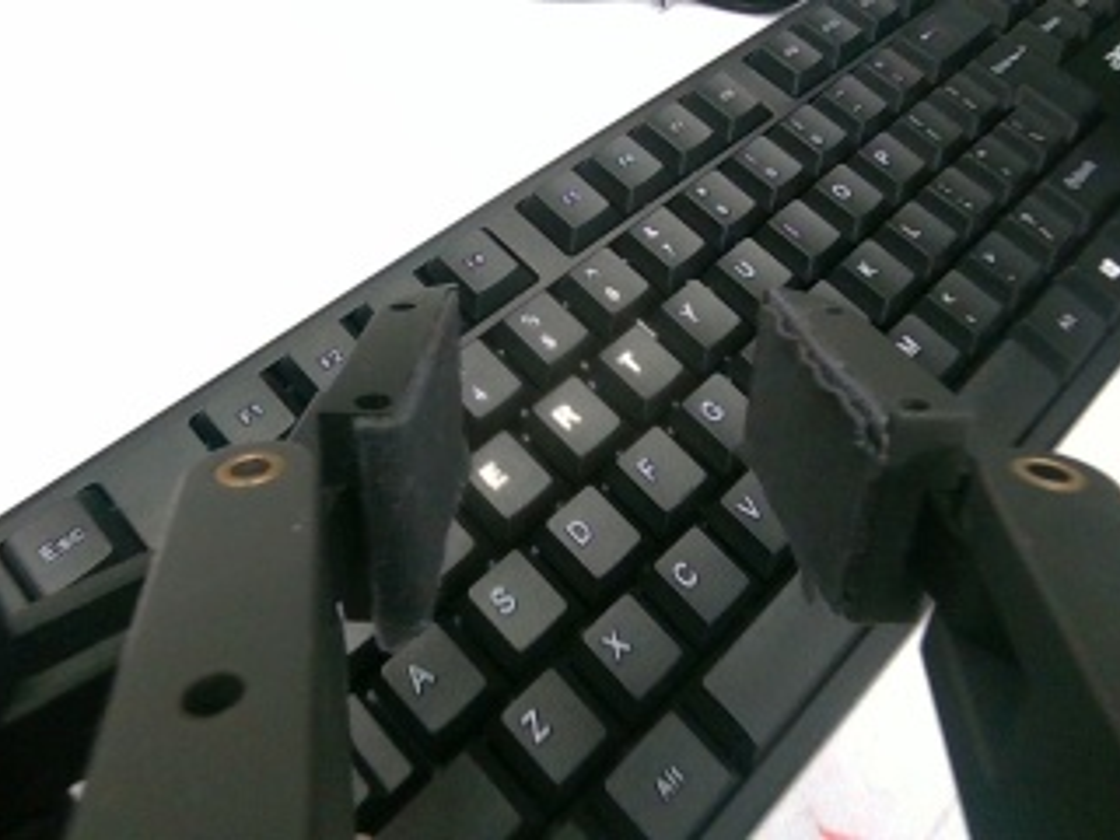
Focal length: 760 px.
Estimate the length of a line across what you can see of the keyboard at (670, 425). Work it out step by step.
Real size ≈ 13.1 cm
Edge pixels: (515, 183), (849, 705)
Size in the image = √((849 − 515)² + (705 − 183)²) = 620 px
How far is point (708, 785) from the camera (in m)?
0.124
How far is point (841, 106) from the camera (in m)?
0.198
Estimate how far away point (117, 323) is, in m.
0.172
